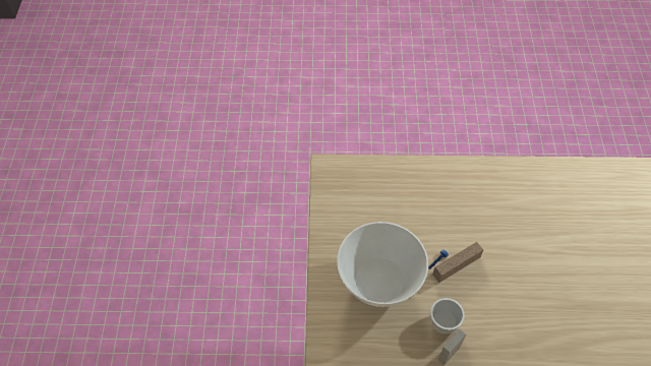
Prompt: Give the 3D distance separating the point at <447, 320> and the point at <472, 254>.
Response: 120 mm.

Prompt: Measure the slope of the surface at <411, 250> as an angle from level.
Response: 68 deg.

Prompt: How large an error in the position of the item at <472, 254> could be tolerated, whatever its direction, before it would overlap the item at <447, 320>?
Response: 43 mm.

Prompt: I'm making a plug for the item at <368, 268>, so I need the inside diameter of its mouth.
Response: 140 mm.

